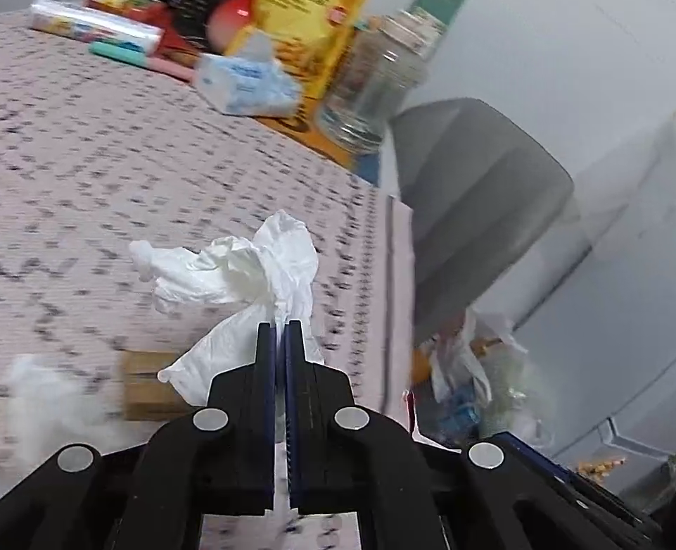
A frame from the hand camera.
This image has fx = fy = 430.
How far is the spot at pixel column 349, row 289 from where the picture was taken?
402mm
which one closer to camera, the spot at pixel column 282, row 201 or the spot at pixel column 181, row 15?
the spot at pixel column 282, row 201
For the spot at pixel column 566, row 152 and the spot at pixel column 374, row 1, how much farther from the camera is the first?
159mm
